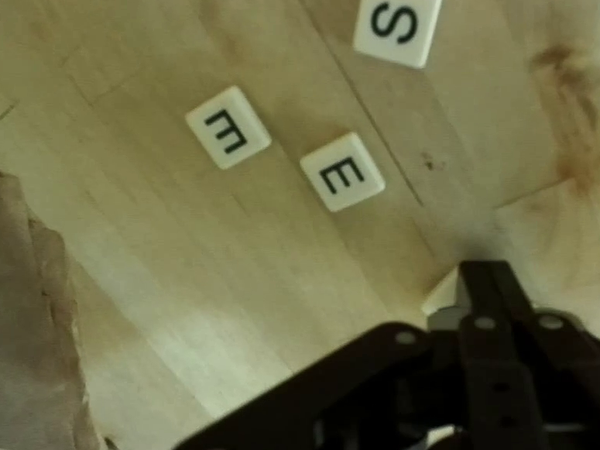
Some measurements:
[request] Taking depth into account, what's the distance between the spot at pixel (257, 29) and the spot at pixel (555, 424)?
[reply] 0.119 meters
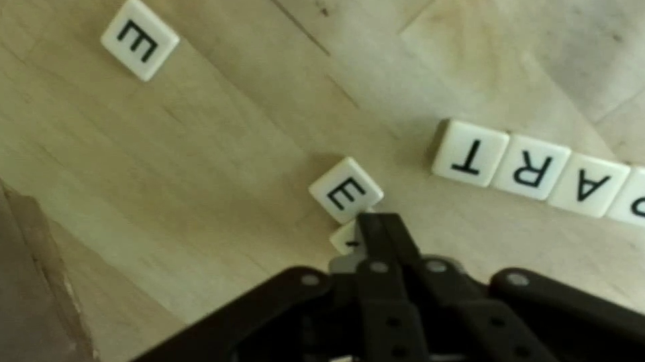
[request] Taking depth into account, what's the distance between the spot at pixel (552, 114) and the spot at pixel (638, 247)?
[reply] 0.058 meters
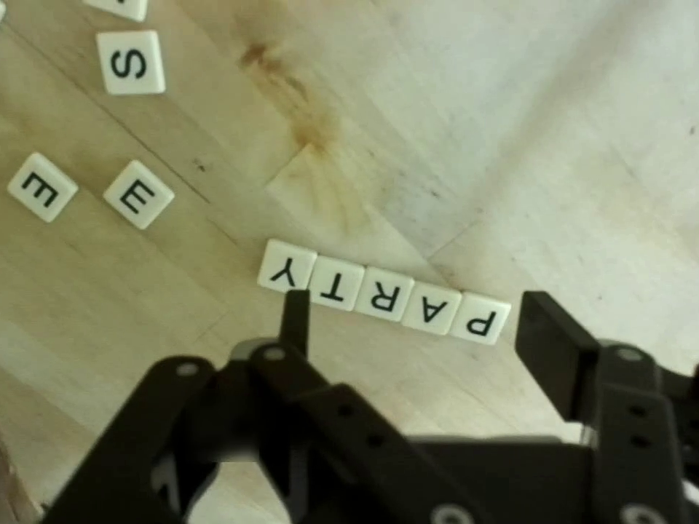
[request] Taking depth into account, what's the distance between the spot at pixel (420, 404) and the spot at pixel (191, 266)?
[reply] 0.110 meters
